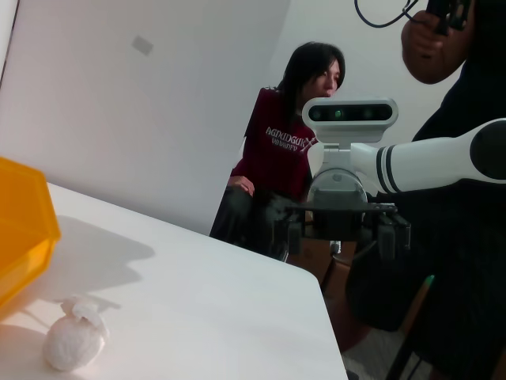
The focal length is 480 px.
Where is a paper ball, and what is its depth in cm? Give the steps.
Pixel: (75, 341)
Opposite edges: (52, 325), (102, 349)
Apparent size = √((102 − 52)² + (349 − 325)²) = 55 px
True size ≈ 4.6 cm
Depth = focal length × true size ÷ apparent size = 480 × 4.6 ÷ 55 = 40.1 cm
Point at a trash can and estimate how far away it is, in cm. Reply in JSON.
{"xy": [24, 229], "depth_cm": 49.9}
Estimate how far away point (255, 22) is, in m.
0.772
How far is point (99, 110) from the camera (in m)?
0.809
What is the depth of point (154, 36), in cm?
77.8
